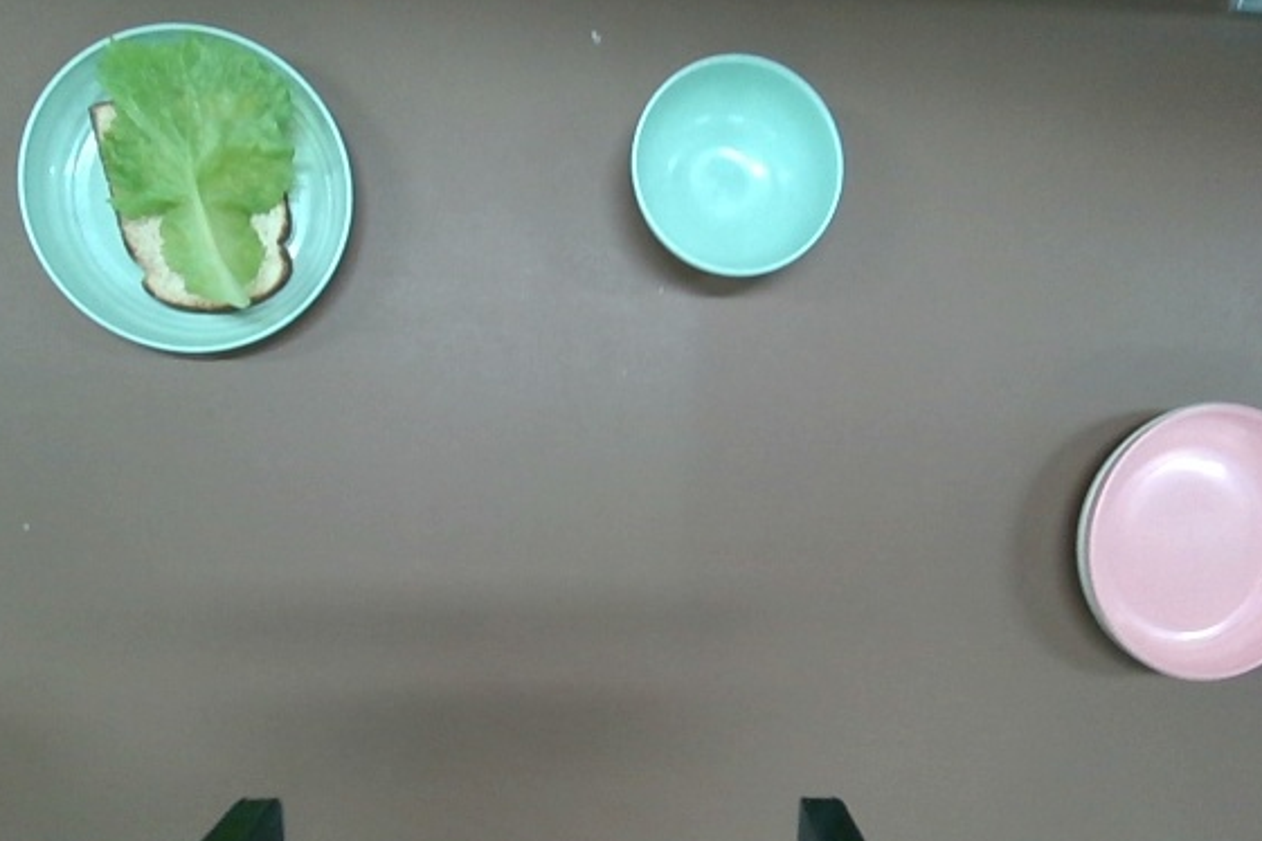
If the pink plate at [1193, 545] were pushed a little toward the right edge of the frame, would it get farther from the centre?
A) no
B) yes
-> B
If someone blew on the pink plate at [1193, 545] from the side facing the middle of the photo, which way would it drift in the image, right or left?
A) right
B) left
-> A
